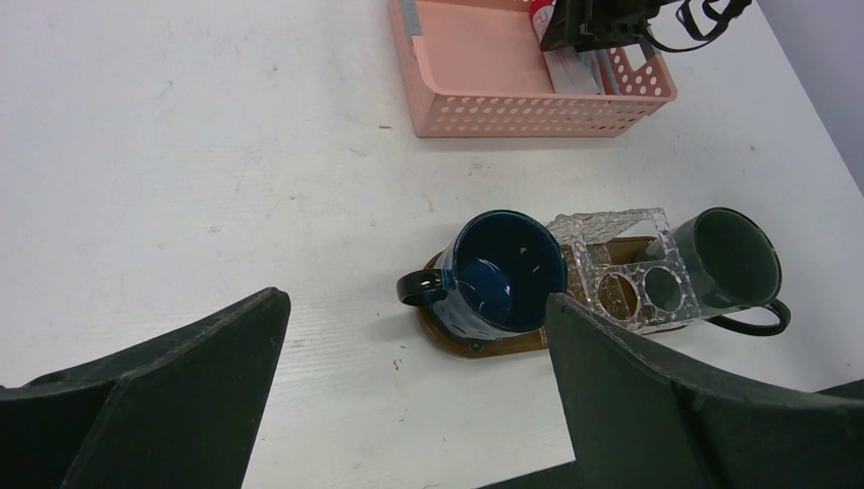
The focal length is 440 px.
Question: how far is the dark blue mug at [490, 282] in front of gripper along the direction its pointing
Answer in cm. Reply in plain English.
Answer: That'd be 14.1 centimetres.

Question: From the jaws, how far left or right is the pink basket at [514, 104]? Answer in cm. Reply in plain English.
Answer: 8.3 centimetres right or so.

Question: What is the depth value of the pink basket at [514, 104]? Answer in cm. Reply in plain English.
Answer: About 42.4 centimetres from the camera.

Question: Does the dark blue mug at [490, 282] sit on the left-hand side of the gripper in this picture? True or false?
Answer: false

